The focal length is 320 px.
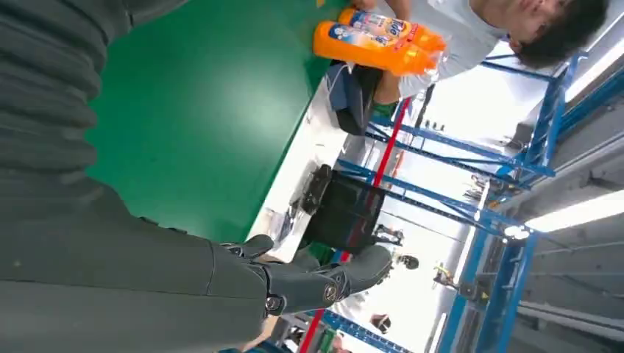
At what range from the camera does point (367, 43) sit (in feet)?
2.25

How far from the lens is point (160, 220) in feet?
1.58

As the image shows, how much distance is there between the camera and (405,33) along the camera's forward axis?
0.77 m

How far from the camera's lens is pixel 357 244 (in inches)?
80.31

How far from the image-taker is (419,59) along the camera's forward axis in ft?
2.21

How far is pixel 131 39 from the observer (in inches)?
13.06
